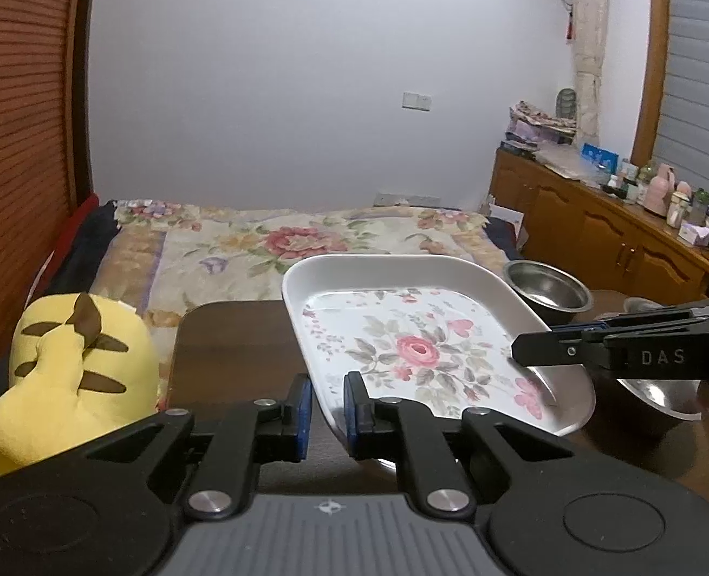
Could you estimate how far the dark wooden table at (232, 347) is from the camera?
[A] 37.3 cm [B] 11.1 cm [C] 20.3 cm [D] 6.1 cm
[A]
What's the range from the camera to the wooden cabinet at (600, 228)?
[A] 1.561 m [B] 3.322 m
[A]
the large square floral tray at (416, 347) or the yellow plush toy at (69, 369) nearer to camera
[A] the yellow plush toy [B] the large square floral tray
[B]
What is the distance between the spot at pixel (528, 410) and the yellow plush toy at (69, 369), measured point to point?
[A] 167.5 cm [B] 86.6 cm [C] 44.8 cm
[C]
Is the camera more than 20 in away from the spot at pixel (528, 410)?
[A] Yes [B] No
[B]
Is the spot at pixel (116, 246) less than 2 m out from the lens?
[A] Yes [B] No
[A]
